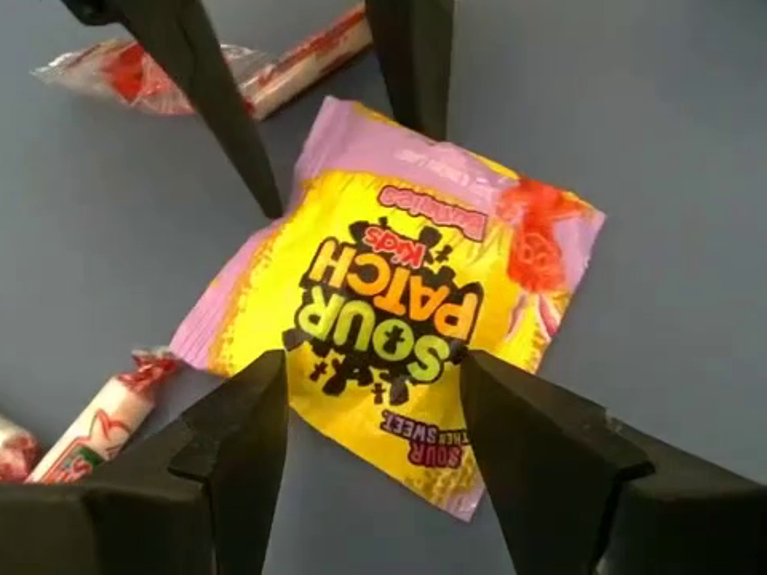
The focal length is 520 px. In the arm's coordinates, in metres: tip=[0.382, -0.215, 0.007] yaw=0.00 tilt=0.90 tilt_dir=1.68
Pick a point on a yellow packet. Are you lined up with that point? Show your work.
Yellow packet: pixel (395, 304)
Going straight down, the gripper lands at: (374, 383)
Offset right in the image ≈ 0.006 m
Offset up in the image ≈ 0.014 m
Image right, in the arm's axes = (cos(yaw), sin(yaw)) = (cos(0.00), sin(0.00)) = (1.000, 0.000)
Image up, in the arm's axes = (-sin(yaw), cos(yaw)) = (0.000, 1.000)
Move = offset right × image right + offset up × image up = 0.006 × (1.000, 0.000) + 0.014 × (0.000, 1.000) = (0.006, 0.014) m
New position = tip + move = (0.382, -0.215) + (0.006, 0.014) = (0.388, -0.201) m
Distance to move = √(0.006² + 0.014²) = 0.015 m
Lined up (within 0.02 m)? 0.015 < 0.02, so yes
